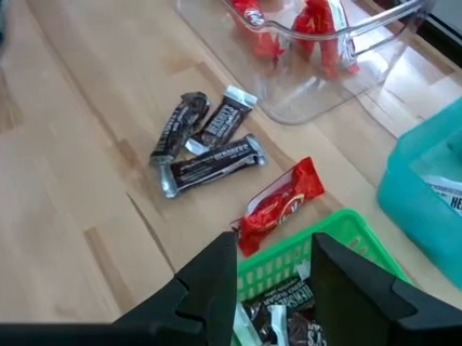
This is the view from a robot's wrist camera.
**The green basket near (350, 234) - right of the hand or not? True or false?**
true

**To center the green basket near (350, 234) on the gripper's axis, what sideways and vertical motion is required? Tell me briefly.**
Move 0.055 m right and 0.050 m down.

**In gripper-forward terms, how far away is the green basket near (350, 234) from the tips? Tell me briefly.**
Around 0.110 m forward.

